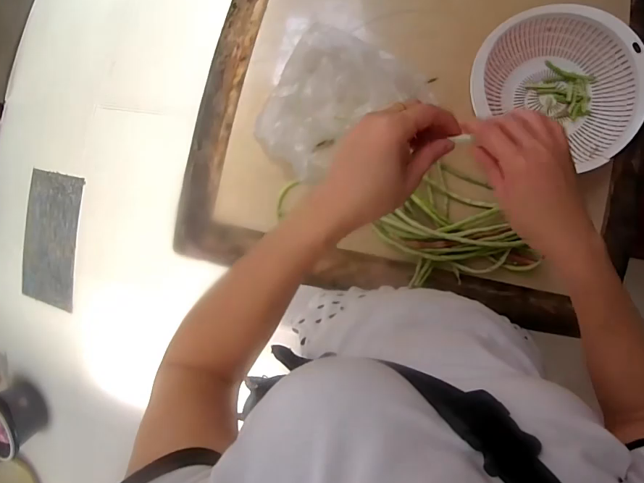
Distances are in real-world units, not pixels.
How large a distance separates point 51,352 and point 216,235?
1339 mm

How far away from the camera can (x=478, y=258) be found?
0.616m

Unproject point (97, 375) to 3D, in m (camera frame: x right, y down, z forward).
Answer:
(-0.855, 0.480, 1.455)

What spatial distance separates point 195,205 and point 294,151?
8.95 inches

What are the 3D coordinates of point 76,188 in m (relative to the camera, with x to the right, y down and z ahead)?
(-0.913, -0.193, 1.450)

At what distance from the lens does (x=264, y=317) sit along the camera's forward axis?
1.102 ft

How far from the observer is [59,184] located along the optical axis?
146.1 centimetres

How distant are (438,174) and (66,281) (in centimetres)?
145.9

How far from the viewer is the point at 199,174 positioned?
687mm

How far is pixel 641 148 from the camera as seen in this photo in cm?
56.4

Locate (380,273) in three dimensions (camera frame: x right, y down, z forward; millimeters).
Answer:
(87, 48, 656)

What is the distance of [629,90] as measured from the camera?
498 mm

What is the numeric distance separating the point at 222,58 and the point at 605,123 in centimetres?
60.3

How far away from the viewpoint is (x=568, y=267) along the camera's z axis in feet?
0.983

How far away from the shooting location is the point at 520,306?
0.618 metres

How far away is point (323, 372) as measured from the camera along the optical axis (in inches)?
10.69

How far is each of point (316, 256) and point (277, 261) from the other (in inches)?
1.13
